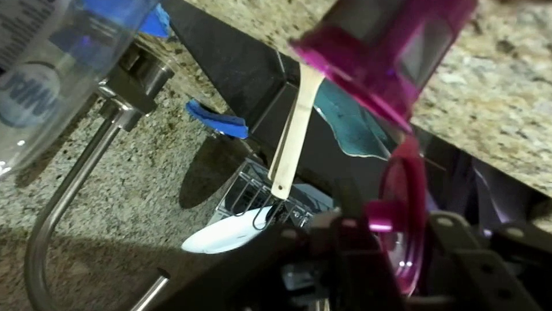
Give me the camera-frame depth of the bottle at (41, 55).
~0.204 m
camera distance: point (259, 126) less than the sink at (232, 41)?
no
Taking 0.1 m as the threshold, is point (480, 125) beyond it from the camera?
yes
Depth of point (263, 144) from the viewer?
~0.838 m
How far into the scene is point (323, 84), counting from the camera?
~0.578 m
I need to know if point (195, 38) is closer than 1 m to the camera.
yes
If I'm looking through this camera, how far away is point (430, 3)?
~0.126 m
